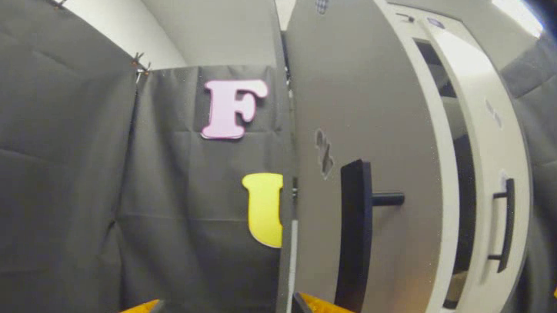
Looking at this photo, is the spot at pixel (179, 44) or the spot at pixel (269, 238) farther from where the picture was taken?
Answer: The spot at pixel (179, 44)
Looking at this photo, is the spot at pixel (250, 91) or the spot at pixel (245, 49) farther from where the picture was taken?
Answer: The spot at pixel (245, 49)
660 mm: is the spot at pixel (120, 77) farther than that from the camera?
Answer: Yes
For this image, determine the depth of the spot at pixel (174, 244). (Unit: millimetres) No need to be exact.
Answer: 860 mm
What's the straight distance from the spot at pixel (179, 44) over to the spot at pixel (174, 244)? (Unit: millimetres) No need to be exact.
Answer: 3065 mm
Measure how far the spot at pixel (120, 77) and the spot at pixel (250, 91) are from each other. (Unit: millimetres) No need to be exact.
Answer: 657 mm
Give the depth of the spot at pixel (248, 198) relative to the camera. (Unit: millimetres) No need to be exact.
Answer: 974 mm
